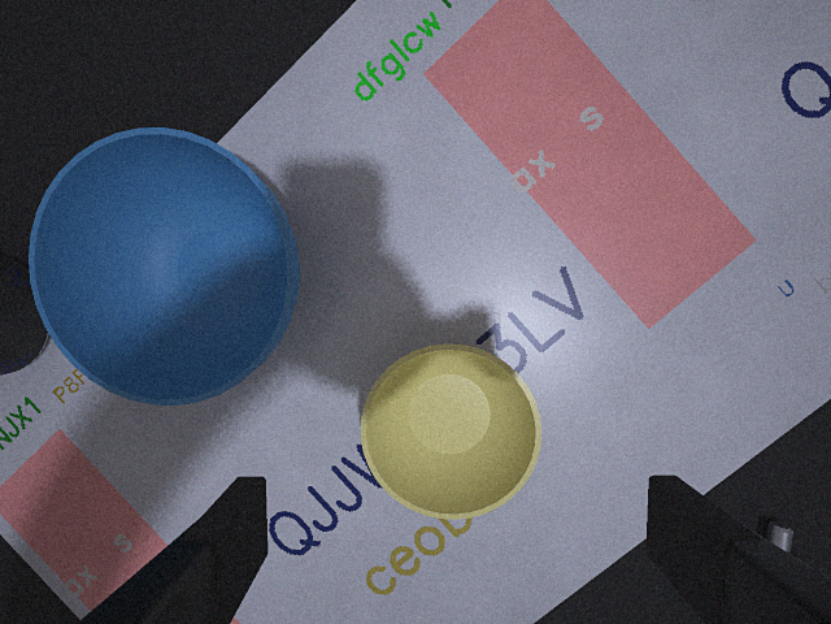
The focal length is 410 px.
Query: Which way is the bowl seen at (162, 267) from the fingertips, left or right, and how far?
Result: left 6.2 inches
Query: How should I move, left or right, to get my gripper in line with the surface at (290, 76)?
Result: left
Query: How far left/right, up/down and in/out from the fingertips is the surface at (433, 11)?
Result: left 0.0 inches, then up 8.1 inches, then forward 5.4 inches
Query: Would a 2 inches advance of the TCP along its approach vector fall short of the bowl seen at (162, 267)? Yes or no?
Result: yes
